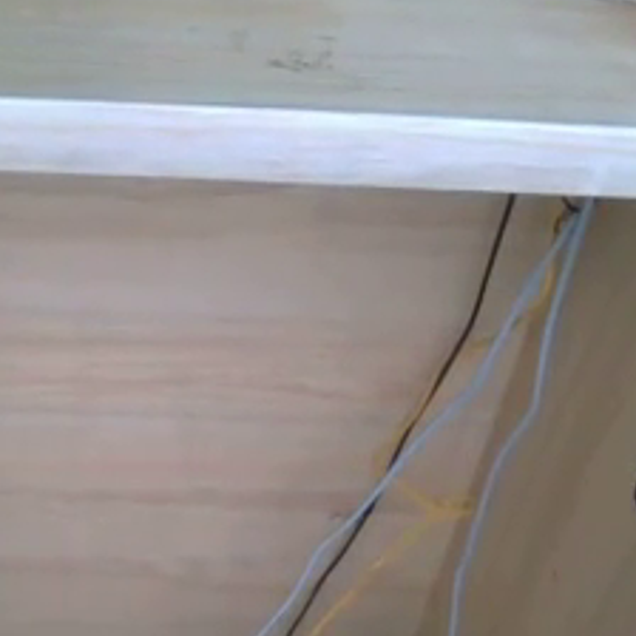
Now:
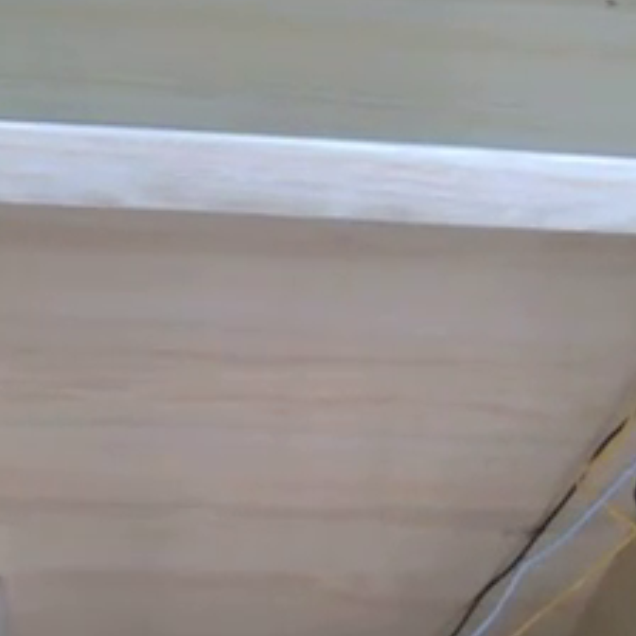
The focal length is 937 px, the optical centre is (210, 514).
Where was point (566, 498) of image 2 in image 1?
[382, 478]
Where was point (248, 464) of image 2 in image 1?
[55, 445]
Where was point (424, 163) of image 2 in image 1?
out of view
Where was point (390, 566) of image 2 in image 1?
[222, 549]
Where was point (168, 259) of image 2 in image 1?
out of view
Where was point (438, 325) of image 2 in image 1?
[215, 304]
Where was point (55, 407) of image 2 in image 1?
out of view
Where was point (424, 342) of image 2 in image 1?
[205, 321]
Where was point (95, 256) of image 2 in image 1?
out of view
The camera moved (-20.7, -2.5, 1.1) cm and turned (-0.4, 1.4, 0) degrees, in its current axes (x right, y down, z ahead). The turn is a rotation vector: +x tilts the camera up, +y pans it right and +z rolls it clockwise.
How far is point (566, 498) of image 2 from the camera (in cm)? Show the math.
In image 1: (382, 478)
Lens distortion: small
Without the rotation = (382, 478) rotated by (0.4, -1.4, 0) degrees = (358, 472)
Shift in x = 358 - 566 = -208 px
Pixels from centre = 358 - 210 = 148 px
Depth = (focal length * move right - pixels from centre * move ahead) / shift = (937 * (-20.7) - 148 * 1.1) / (-208) = (-19395.9 - 162.8) / (-208) = -19558.7 / (-208) = 94.0 cm
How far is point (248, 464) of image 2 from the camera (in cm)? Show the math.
In image 1: (55, 445)
Lens distortion: small
Without the rotation = (55, 445) rotated by (0.4, -1.4, 0) degrees = (31, 438)
Shift in x = 31 - 248 = -217 px
Pixels from centre = 31 - 210 = -179 px
Depth = (focal length * move right - pixels from centre * move ahead) / shift = (937 * (-20.7) - (-179) * 1.1) / (-217) = (-19395.9 - (-196.9)) / (-217) = -19199 / (-217) = 88.5 cm
